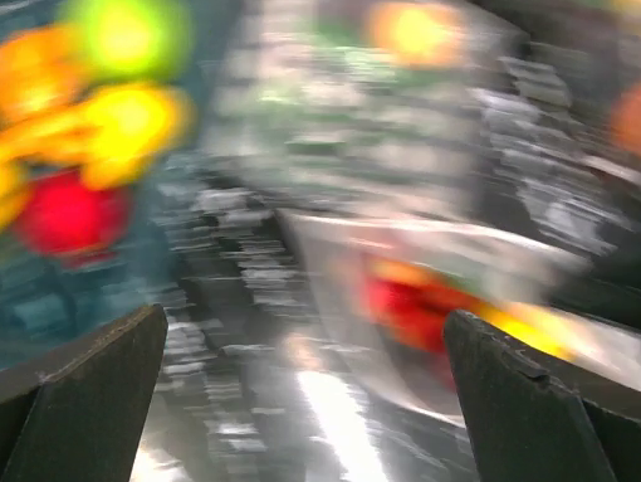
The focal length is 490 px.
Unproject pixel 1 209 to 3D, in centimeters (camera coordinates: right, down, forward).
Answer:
(-26.0, -2.6, 39.3)

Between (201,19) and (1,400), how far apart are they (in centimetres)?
48.4

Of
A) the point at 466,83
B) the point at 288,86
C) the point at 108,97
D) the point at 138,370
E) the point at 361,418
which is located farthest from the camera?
the point at 466,83

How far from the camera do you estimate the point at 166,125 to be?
0.439m

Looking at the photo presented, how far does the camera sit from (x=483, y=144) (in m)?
0.523

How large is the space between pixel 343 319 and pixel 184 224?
0.557 ft

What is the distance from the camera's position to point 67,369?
0.294 ft

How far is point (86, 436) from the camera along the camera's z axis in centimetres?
9.5

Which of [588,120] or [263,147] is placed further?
[588,120]

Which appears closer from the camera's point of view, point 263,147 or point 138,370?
point 138,370

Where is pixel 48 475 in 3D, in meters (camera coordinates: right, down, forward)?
(-0.047, 0.040, 0.081)

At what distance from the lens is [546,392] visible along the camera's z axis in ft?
0.285

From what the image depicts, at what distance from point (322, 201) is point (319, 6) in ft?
0.667

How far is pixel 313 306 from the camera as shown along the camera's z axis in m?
0.452

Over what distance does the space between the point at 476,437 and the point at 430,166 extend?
407 millimetres

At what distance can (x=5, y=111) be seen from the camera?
1.336 ft

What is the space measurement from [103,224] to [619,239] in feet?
1.188

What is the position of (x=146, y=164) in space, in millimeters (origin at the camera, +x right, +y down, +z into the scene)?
(-154, -68, 431)

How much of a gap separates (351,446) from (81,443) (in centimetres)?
37.8

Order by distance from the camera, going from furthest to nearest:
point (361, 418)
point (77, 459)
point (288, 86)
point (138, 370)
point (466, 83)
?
point (466, 83)
point (288, 86)
point (361, 418)
point (138, 370)
point (77, 459)

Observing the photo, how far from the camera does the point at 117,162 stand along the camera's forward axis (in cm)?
40.8

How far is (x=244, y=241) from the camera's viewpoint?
1.480ft

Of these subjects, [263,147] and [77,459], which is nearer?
[77,459]
